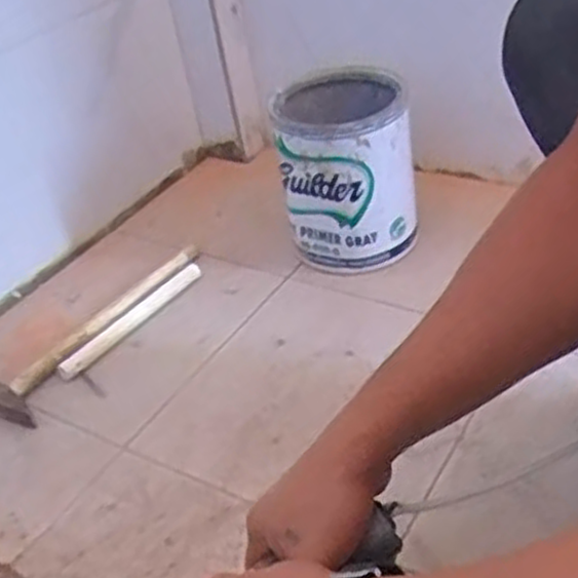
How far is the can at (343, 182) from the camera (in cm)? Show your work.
Opposite edges: (343, 67), (343, 273)
Physical size ~ 25.3 cm
Size in the image = 273 - 67 = 206 px
Focal length ~ 780 px
Distance = focal length * physical size / size in the image = 780 * 25.3 / 206 = 95.8 cm
